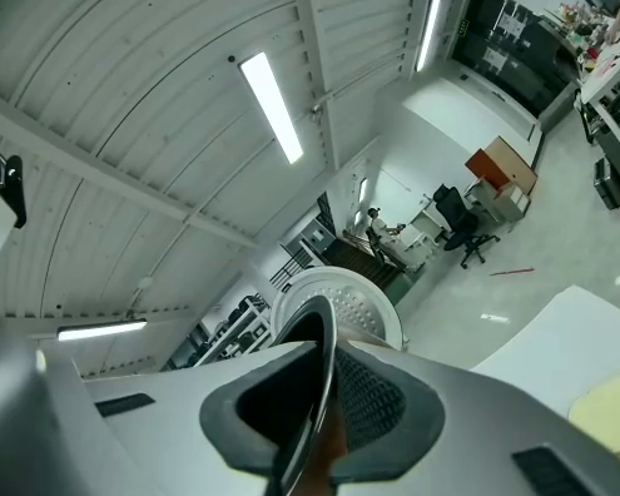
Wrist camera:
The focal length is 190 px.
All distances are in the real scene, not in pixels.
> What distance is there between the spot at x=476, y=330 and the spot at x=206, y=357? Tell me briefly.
Somewhere around 3.78 meters.
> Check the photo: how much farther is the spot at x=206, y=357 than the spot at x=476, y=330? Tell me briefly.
Around 1.57 meters deeper.
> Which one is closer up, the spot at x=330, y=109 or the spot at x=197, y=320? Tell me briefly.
Going with the spot at x=330, y=109.
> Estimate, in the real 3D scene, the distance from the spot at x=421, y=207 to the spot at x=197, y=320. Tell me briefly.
roughly 5.41 meters
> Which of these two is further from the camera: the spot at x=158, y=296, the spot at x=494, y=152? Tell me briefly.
The spot at x=158, y=296, by depth.
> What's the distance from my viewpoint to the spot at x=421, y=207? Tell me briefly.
About 3.79 meters from the camera.
